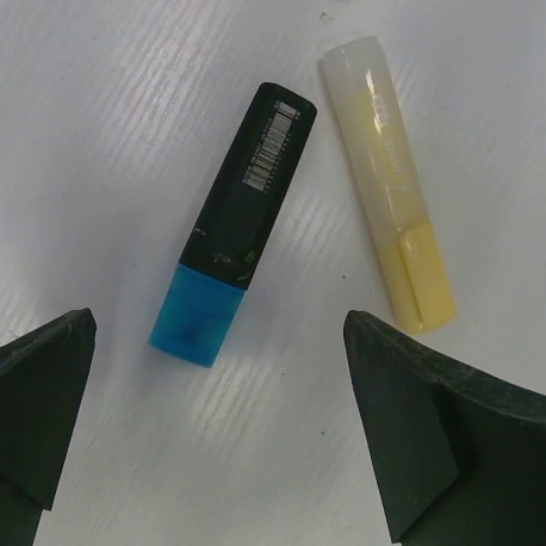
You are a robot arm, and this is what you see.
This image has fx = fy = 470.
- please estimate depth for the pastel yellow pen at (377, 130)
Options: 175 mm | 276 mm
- 175 mm
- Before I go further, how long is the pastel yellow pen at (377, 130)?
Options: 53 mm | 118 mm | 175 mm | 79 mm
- 118 mm
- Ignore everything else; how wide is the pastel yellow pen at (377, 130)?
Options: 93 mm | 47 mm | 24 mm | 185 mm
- 24 mm
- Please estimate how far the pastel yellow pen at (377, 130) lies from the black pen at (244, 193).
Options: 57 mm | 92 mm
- 57 mm
